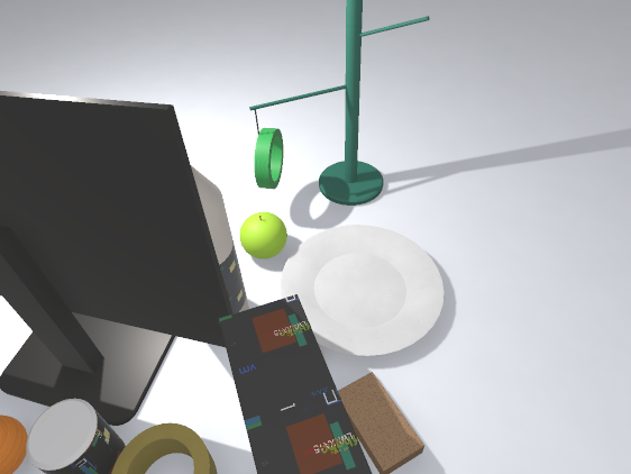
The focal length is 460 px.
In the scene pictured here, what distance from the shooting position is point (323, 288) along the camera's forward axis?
72.9cm

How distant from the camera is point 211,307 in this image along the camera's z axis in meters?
0.470

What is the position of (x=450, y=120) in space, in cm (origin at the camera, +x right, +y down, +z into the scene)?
(29.6, -25.6, 103.0)

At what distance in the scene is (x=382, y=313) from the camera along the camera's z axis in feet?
2.279

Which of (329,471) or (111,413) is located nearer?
(329,471)

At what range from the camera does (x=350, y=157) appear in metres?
0.836

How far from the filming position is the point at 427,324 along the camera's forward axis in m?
0.667

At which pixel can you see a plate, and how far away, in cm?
(364, 289), 72.6 cm

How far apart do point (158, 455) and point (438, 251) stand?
509mm

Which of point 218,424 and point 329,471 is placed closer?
point 329,471

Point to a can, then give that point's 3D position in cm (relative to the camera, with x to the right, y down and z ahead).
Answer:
[74, 447], at (-24.9, 21.8, 47.0)

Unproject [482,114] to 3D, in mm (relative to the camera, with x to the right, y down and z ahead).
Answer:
(368, -273, 1042)

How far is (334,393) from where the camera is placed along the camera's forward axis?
28.8cm

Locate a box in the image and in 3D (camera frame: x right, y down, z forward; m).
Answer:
(380, 425), at (0.076, 0.222, 0.566)

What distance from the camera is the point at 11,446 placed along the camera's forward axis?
1.736ft

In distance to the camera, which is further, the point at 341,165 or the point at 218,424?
the point at 341,165

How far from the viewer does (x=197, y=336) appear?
527 millimetres

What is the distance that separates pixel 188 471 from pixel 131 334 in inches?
8.51

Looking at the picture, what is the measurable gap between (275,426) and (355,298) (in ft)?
1.470

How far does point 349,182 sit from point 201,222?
53.8 centimetres
